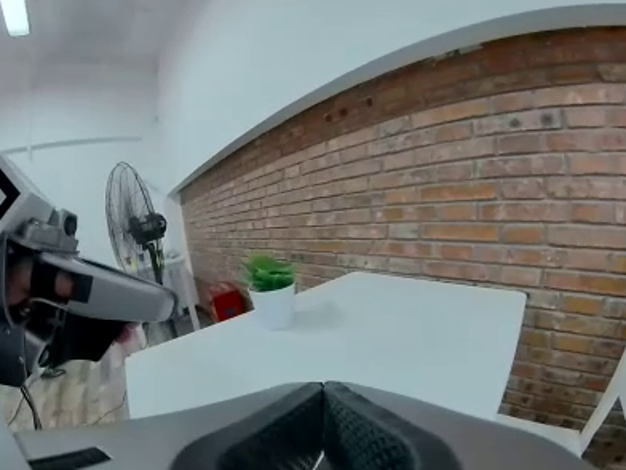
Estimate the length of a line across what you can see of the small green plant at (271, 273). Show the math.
Physical span ≈ 9.9 cm
Edge pixels: (248, 273), (293, 273)
Span in pixels = 293 - 248 = 45 px
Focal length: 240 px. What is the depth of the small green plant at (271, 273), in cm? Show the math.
Distance from the camera = focal length × physical span / span in pixels = 240 × 9.9 / 45 = 52.8 cm
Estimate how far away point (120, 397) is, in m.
1.260
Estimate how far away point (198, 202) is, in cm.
205.0
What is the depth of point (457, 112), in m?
0.572
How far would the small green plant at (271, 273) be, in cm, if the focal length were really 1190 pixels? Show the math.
Distance from the camera = focal length × physical span / span in pixels = 1190 × 9.9 / 45 = 261.8 cm
